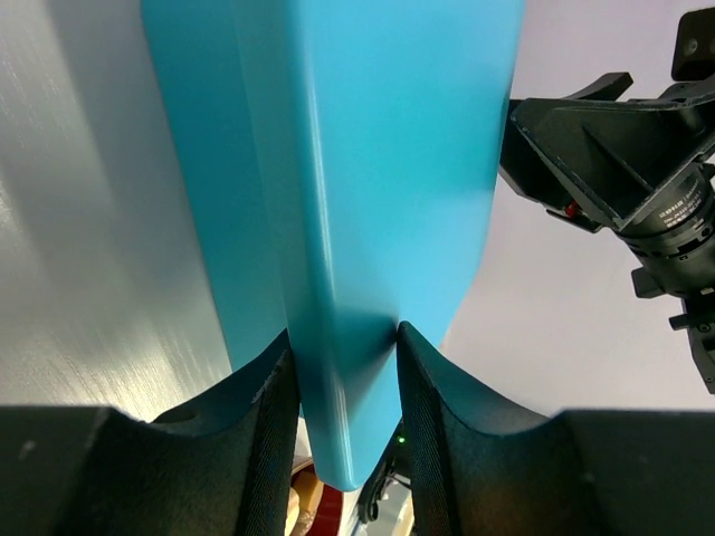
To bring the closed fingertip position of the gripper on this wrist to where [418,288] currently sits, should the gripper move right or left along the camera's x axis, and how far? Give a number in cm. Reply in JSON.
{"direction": "right", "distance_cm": 2.5}

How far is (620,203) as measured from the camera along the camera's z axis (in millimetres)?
220

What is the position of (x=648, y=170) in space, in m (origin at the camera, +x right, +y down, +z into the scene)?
(0.147, -0.051, 0.220)

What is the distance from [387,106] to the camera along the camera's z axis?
0.340ft

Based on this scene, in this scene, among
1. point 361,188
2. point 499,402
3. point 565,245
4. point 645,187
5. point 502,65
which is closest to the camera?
point 499,402

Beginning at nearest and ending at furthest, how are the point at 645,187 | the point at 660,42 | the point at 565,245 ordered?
the point at 645,187
the point at 660,42
the point at 565,245

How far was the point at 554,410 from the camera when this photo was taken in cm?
89.1

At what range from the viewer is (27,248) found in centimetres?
9.7

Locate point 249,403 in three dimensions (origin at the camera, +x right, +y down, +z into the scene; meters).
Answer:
(-0.019, 0.023, 0.076)

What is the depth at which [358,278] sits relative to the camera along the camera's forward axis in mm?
111

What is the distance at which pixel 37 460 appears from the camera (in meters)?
0.031

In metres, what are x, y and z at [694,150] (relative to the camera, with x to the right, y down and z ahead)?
(0.165, -0.059, 0.213)

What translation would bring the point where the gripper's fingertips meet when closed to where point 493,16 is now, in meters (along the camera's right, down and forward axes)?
(0.054, -0.114, 0.014)

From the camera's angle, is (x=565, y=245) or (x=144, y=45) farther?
(x=565, y=245)

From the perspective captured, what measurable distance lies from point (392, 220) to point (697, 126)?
19.0 cm

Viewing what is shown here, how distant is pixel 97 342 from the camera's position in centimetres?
12.1

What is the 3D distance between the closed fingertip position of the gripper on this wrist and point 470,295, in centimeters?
68.7

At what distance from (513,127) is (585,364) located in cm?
64.7

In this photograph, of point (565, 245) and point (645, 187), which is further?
point (565, 245)

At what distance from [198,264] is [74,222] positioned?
0.049 metres

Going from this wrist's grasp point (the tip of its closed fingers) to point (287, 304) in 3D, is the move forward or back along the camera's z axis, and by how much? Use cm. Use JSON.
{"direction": "back", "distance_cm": 4.4}

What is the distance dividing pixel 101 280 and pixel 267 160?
0.065 m

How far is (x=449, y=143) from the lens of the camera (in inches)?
6.05

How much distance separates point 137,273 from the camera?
12.8 cm

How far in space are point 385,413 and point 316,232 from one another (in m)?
0.094

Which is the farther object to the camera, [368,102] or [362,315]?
[362,315]

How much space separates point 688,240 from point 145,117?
0.300 meters
